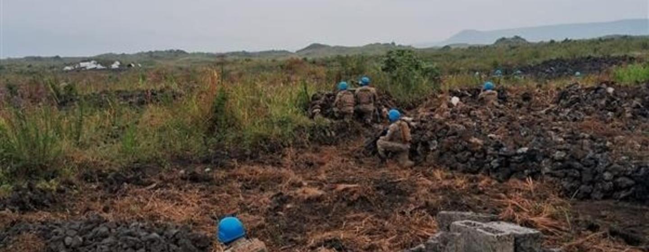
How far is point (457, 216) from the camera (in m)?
4.066
